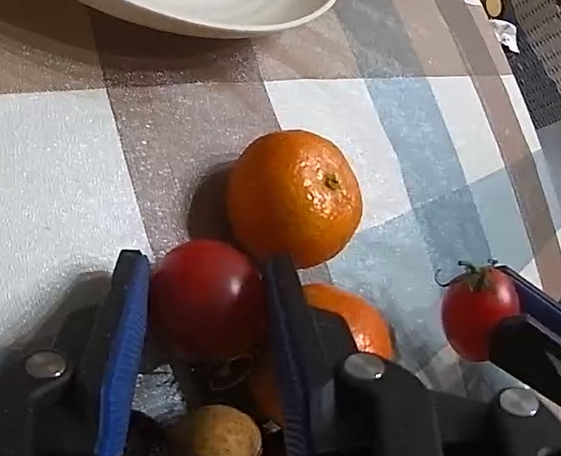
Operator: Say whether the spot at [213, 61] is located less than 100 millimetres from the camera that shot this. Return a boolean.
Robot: False
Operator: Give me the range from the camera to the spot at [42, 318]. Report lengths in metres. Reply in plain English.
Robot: The depth of the spot at [42, 318] is 0.12 metres.
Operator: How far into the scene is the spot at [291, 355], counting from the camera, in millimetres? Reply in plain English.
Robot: The estimated depth of the spot at [291, 355] from the camera is 94 millimetres.
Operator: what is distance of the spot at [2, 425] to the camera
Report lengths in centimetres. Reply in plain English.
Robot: Measured from the camera, the spot at [2, 425] is 6 centimetres away.
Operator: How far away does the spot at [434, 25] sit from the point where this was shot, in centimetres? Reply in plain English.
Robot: In camera coordinates, the spot at [434, 25] has a depth of 31 centimetres.
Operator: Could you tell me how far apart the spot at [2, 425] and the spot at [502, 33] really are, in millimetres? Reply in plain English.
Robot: The 3D distance between the spot at [2, 425] and the spot at [502, 33] comes to 1040 millimetres.
